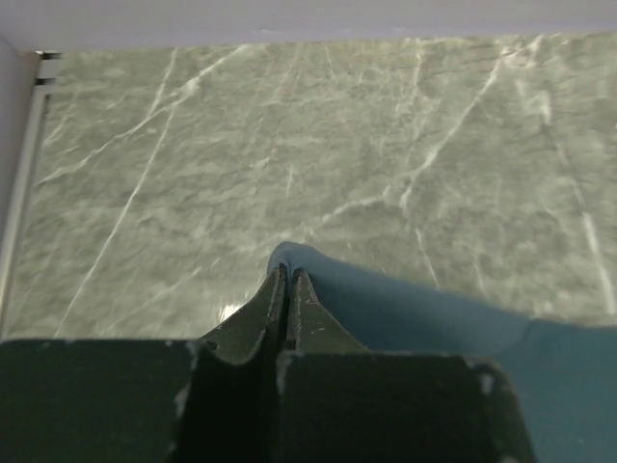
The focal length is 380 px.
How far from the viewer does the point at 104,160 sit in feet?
1.089

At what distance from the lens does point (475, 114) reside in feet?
1.043

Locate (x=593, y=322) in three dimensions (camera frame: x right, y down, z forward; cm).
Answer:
(20.9, 6.5, 27.3)

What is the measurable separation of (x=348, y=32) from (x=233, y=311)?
264 mm

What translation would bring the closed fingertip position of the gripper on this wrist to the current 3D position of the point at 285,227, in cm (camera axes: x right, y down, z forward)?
(-1.1, -2.3, 15.7)

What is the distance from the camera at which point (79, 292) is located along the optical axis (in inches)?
12.00

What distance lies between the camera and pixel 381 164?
31.3 cm

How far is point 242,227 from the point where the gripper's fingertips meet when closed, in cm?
16.8

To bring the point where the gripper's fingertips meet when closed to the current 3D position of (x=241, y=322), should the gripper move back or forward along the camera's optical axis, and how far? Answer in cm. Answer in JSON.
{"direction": "back", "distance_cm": 5.8}

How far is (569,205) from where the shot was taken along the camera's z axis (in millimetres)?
294

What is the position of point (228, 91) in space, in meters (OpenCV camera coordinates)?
(-0.071, -0.129, 0.340)

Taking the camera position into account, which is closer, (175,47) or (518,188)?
(518,188)

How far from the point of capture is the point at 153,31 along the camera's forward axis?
0.347 m

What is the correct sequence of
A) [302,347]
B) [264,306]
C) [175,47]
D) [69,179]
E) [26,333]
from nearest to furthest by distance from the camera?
[302,347] → [264,306] → [26,333] → [69,179] → [175,47]

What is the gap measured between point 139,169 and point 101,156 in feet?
0.127

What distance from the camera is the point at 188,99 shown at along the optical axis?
13.41 inches

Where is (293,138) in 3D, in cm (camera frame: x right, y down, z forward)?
(-1.2, -8.2, 32.4)

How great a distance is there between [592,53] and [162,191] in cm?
38.9

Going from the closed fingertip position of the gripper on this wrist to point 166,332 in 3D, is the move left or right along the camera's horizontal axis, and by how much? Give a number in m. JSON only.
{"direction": "left", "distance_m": 0.104}

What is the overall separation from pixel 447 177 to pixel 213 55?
0.239 metres

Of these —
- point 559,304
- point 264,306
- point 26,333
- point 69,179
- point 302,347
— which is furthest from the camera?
point 69,179

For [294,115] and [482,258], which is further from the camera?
[294,115]

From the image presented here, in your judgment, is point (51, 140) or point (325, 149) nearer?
point (325, 149)

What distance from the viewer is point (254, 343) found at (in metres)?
0.078

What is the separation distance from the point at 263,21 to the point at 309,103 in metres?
0.084

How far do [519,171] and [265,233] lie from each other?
21.2 cm

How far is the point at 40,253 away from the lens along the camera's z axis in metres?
0.315
